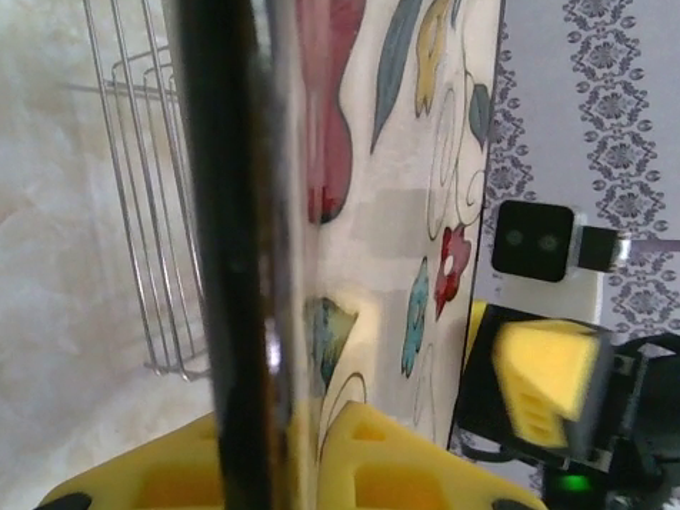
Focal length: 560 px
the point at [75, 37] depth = 0.357 meters
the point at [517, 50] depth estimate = 0.704 meters
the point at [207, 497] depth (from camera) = 0.073 meters
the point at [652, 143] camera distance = 0.674 meters
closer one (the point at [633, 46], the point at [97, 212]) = the point at [97, 212]
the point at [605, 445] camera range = 0.268 meters
